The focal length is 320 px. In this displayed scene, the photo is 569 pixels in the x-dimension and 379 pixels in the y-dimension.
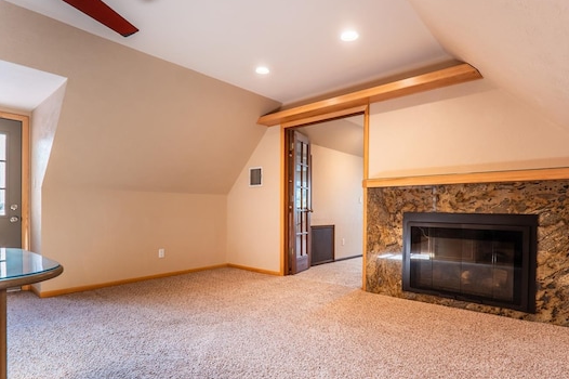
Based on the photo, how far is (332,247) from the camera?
5.89 meters

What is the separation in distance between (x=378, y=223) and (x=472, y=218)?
974 mm

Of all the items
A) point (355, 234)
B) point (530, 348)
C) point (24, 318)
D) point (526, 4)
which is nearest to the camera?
point (526, 4)

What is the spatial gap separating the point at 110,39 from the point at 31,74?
0.76 meters

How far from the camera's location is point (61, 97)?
3159 mm

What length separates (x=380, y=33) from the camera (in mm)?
2755

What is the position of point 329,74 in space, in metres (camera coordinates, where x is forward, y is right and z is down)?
(3.61, 0.50, -1.27)

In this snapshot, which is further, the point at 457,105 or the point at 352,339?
the point at 457,105

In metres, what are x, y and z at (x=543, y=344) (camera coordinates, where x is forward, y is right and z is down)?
(2.24, 1.90, 1.14)

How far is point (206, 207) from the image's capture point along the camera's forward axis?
17.0ft

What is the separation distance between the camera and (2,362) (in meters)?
1.17

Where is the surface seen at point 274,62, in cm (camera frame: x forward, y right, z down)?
(333, -10, -129)

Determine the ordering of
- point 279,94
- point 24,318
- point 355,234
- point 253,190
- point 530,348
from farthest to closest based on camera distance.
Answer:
point 355,234 > point 253,190 > point 279,94 > point 24,318 > point 530,348

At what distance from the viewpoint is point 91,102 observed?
327 centimetres

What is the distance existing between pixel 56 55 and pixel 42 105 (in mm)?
1199

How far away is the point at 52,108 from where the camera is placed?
11.2ft

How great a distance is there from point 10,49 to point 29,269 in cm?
227

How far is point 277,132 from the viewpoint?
4797mm

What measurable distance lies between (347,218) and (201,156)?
3174 mm

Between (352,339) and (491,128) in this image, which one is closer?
(352,339)

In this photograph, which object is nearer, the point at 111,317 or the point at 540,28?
the point at 540,28

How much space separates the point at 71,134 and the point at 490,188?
167 inches

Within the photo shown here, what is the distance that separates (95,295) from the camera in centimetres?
367
